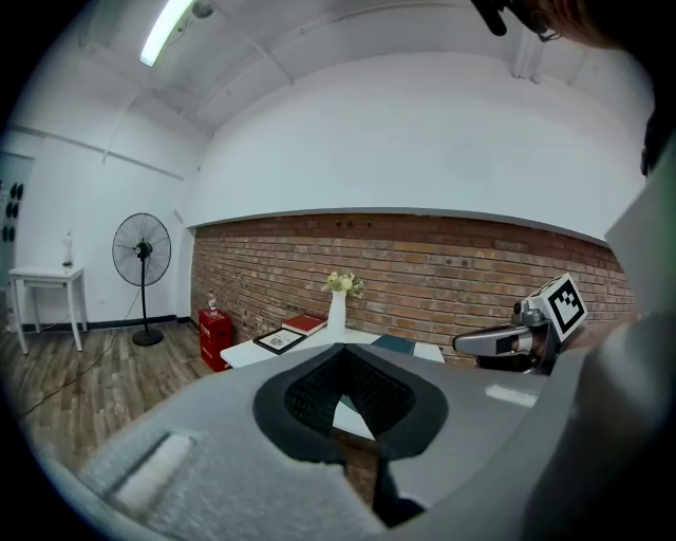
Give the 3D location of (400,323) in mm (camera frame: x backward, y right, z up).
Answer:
(-812, 329, -315)

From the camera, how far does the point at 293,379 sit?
0.060 metres

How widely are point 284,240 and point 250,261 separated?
42.3 centimetres

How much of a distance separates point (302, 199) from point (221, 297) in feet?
4.631

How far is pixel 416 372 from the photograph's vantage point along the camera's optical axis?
0.211 ft

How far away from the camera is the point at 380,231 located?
2.897 ft

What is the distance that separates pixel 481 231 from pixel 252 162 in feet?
5.861

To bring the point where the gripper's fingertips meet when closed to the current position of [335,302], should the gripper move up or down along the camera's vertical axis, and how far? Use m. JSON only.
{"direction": "down", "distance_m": 0.138}

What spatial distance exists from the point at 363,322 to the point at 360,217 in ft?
2.059

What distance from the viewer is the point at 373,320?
0.871 metres

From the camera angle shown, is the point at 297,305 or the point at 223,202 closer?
the point at 297,305

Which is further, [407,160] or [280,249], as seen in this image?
[280,249]

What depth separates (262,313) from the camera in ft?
3.966

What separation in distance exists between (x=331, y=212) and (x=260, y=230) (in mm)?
712

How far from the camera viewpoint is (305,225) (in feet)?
3.554

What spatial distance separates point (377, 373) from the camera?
0.236ft

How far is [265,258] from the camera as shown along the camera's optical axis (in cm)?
122.1

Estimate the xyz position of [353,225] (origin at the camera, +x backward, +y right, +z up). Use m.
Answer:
(-0.949, 0.078, 0.248)

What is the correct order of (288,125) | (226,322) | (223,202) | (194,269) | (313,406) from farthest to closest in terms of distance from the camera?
(194,269)
(223,202)
(226,322)
(288,125)
(313,406)

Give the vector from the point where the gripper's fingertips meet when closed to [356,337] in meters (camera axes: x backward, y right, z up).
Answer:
(-0.694, 0.077, -0.327)

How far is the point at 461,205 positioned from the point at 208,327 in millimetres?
1974

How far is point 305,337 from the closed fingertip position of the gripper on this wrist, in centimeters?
70.3

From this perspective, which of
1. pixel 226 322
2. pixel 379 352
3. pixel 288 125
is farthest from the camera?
pixel 226 322

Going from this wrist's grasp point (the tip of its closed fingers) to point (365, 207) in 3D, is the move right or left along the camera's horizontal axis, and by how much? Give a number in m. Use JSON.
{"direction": "right", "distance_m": 0.122}

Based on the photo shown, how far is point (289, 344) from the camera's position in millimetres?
626

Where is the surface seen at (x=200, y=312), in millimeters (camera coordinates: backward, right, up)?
(-1235, -1373, -451)

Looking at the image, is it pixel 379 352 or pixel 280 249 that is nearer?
pixel 379 352
